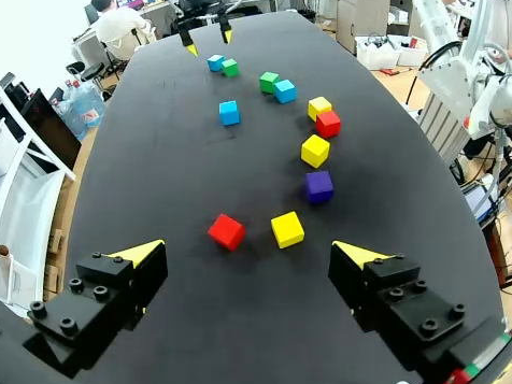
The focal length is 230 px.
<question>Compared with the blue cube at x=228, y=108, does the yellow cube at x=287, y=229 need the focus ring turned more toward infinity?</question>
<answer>no</answer>
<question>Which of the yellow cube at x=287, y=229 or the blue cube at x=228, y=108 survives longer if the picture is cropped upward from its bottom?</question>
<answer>the blue cube</answer>
